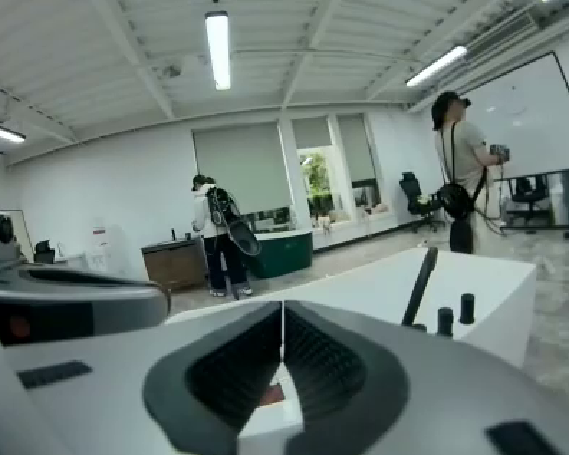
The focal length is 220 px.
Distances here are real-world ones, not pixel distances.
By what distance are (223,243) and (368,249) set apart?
7.479ft

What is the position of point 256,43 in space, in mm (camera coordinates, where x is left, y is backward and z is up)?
(330, -1921, 2070)

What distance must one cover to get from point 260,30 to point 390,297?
2.665 meters

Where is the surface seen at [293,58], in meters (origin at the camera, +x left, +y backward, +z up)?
(-0.121, -2.302, 2.196)

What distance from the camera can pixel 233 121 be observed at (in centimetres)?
331.9

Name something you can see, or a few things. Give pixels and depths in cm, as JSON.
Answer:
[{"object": "tub", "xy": [467, 307], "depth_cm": 49.6}]

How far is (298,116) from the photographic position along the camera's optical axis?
3.596m

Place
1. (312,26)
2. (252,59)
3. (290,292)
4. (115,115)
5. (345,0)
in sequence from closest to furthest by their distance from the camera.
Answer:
(290,292)
(345,0)
(312,26)
(252,59)
(115,115)

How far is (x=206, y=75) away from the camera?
2330 millimetres

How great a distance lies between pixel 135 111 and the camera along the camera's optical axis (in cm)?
271.0

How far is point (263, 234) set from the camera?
306.3 centimetres

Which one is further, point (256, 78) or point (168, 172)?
point (168, 172)

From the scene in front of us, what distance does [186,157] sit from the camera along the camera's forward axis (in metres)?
3.209

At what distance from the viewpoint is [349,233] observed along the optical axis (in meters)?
3.906

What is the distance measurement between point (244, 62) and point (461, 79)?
11.466 ft

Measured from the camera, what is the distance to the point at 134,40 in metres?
1.330

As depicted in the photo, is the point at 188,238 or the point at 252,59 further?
the point at 188,238

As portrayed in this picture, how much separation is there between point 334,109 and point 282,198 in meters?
2.009
